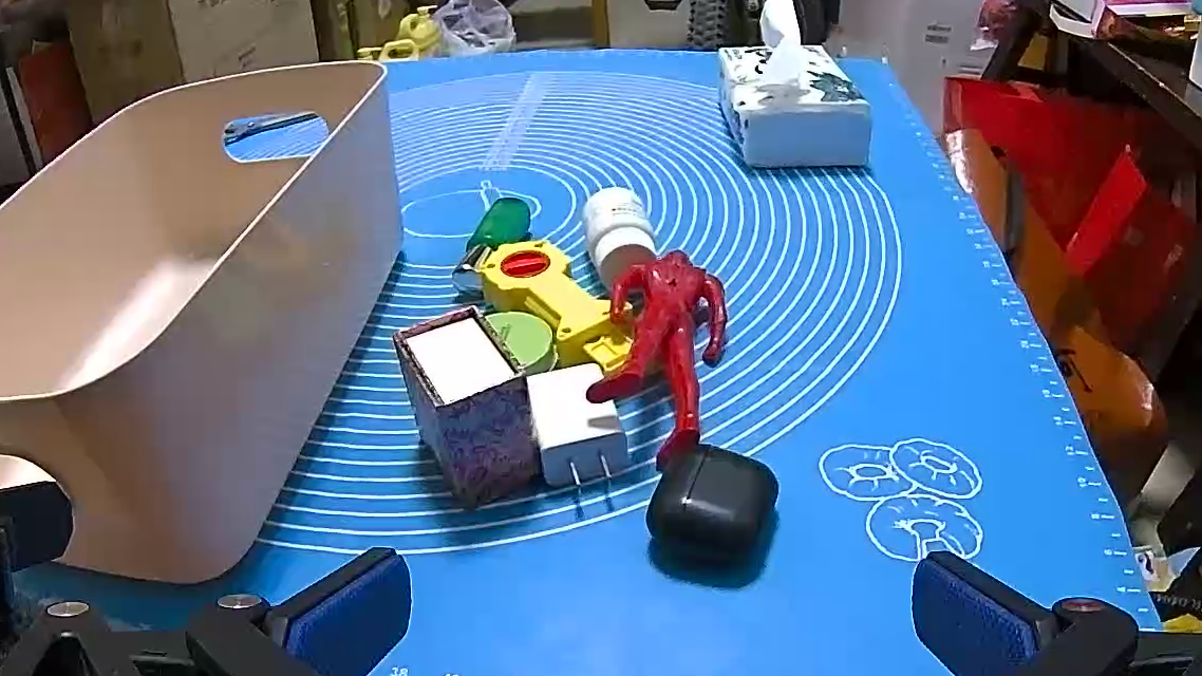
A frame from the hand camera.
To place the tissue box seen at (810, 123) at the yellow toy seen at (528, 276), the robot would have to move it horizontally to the left in the image.
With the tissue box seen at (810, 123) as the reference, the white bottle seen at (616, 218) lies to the left in the picture.
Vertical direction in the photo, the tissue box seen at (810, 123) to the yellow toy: down.
